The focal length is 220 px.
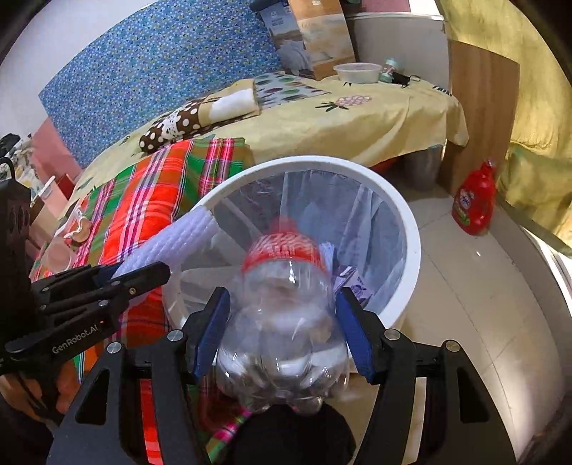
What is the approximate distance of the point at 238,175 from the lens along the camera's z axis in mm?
269

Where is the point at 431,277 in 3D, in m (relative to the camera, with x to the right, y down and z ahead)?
(0.505, 0.131, 0.600)

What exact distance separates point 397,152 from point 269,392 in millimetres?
717

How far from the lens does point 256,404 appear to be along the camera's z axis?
8.7 centimetres

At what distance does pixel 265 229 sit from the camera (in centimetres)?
32.7

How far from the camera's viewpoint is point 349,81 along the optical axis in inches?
29.82

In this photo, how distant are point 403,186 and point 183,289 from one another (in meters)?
0.983

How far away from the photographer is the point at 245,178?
270mm

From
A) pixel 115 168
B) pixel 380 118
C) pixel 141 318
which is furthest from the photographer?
pixel 115 168

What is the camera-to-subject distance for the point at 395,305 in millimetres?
127

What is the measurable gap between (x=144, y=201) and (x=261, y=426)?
323 millimetres

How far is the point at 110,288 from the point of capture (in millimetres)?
103

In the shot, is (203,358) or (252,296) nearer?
(203,358)

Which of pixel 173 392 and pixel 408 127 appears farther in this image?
pixel 408 127

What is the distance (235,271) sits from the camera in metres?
0.303

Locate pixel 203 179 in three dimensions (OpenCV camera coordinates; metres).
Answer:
(-0.165, -0.127, 0.450)

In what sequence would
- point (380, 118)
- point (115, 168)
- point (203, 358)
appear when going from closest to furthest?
point (203, 358) < point (380, 118) < point (115, 168)

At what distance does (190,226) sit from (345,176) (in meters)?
0.175

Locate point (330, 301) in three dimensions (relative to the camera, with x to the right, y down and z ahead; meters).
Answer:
(0.027, 0.034, 0.111)

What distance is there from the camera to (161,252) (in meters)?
0.158

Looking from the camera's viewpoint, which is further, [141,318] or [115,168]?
[115,168]

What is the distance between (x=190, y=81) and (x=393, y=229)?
1448mm

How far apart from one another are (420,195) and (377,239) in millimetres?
796
